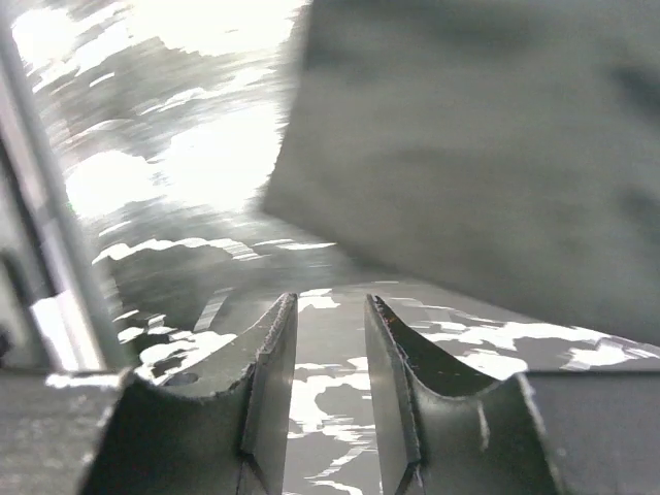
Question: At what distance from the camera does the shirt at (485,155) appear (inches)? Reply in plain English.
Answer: The range from the camera to the shirt at (485,155) is 6.7in.

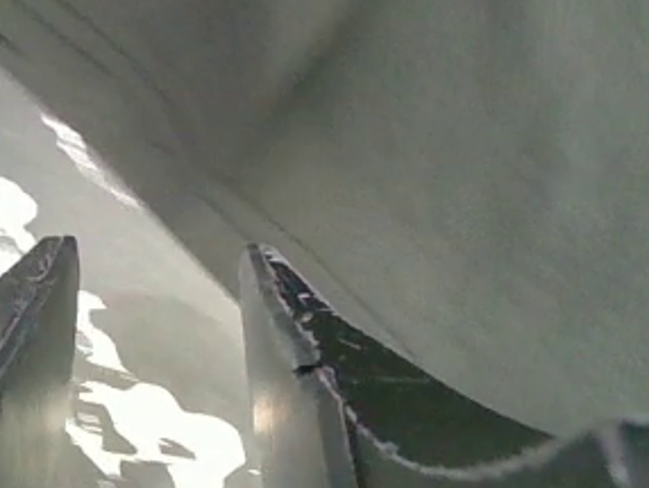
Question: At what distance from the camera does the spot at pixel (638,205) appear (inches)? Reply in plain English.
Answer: The range from the camera to the spot at pixel (638,205) is 7.2in.

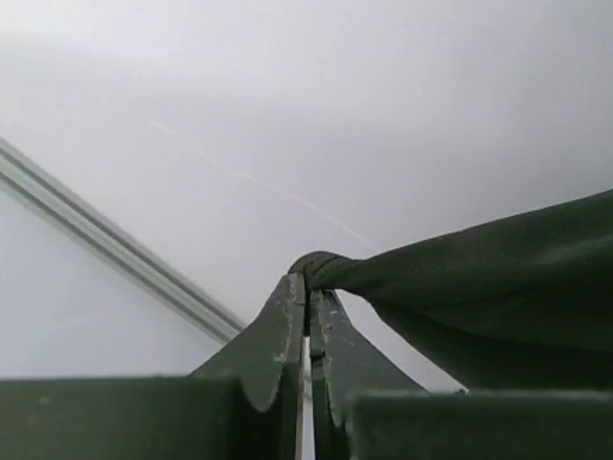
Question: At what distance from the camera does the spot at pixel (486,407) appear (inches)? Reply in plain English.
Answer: The range from the camera to the spot at pixel (486,407) is 1.3in.

